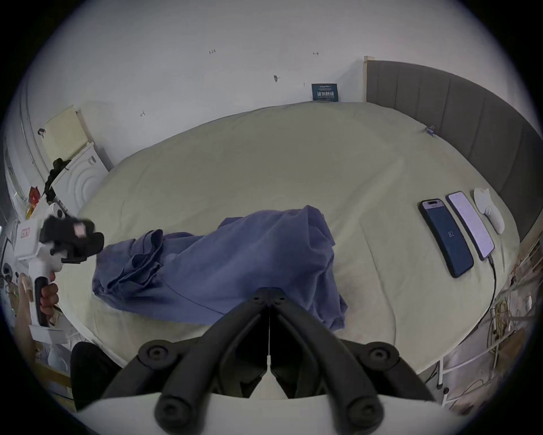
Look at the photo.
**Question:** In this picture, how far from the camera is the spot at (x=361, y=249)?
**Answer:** 0.187m

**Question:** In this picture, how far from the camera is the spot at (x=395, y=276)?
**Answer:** 0.153m

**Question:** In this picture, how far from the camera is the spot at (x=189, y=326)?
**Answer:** 0.155m

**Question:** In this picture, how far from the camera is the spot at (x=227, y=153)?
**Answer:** 0.433m

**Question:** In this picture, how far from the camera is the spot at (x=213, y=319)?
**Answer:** 0.145m

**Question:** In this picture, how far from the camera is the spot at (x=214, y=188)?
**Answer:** 0.325m

